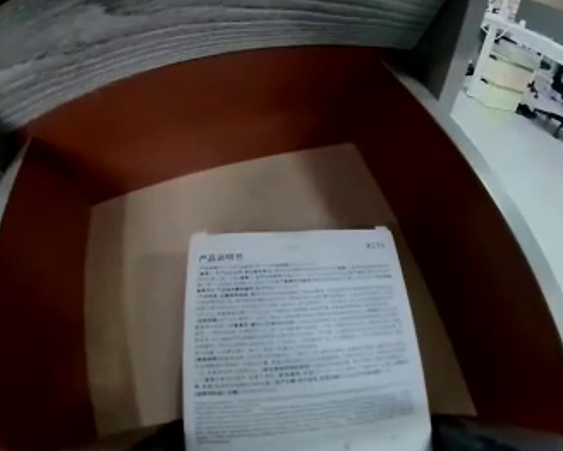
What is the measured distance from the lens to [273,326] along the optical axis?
0.071m

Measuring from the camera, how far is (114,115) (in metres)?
0.122

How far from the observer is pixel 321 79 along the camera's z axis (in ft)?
0.457

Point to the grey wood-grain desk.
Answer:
[201, 4]

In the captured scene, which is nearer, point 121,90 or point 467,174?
point 467,174

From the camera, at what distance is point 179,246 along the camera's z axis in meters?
0.140

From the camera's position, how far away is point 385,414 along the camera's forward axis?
0.186ft

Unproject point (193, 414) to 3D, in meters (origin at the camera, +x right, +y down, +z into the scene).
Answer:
(-0.026, 0.050, 0.058)

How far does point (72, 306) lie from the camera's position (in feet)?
0.366

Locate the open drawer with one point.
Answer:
(30, 312)

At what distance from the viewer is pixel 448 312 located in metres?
0.104

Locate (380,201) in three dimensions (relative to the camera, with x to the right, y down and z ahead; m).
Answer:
(0.059, -0.016, 0.152)

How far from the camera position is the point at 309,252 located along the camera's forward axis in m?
0.086

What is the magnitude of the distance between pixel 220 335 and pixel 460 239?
101mm

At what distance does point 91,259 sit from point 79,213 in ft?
0.102

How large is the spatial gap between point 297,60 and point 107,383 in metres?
0.184

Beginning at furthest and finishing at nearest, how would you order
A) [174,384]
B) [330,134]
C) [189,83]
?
[330,134]
[189,83]
[174,384]
